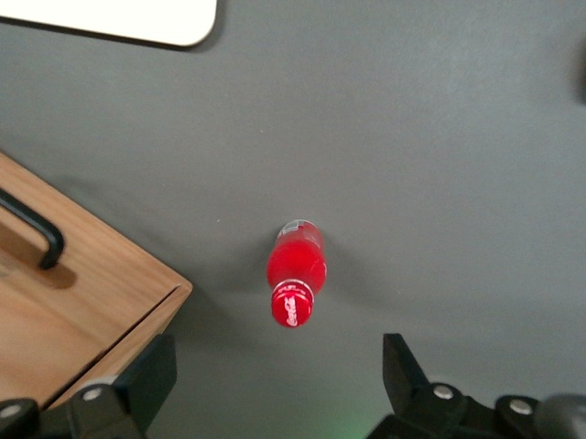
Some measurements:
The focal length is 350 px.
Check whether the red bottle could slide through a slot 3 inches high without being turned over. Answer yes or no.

no

